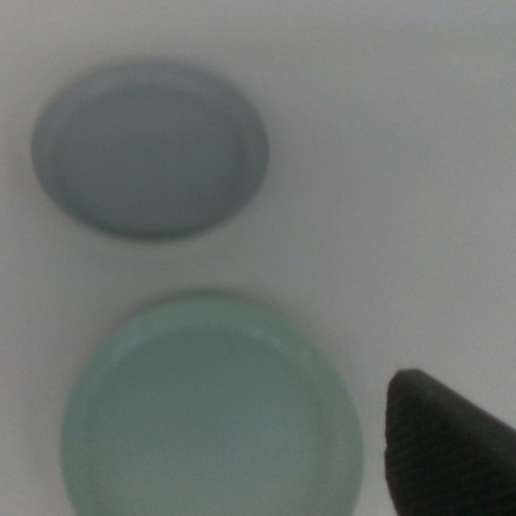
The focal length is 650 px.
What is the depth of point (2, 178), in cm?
50.8
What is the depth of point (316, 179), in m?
0.523
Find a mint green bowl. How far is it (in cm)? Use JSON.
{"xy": [212, 430], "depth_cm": 42.1}
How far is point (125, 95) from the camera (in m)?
0.553
